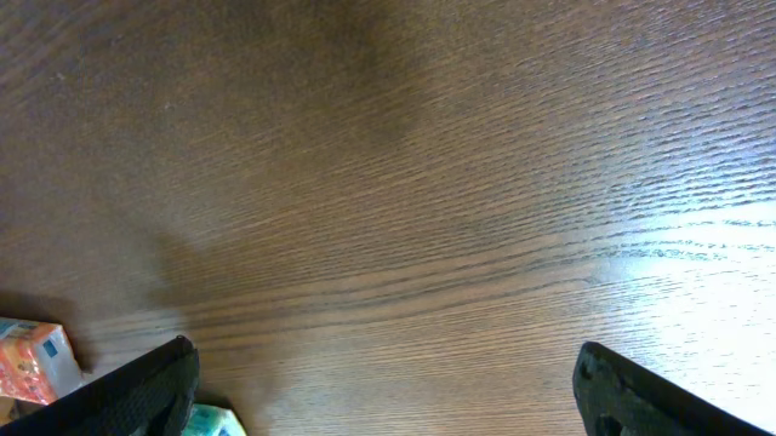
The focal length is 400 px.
Before approaching the orange plastic-wrapped tissue pack, the arm must first move 9.0 inches to the left and 5.2 inches down.
In camera coordinates, the orange plastic-wrapped tissue pack has a depth of 10.2 inches.
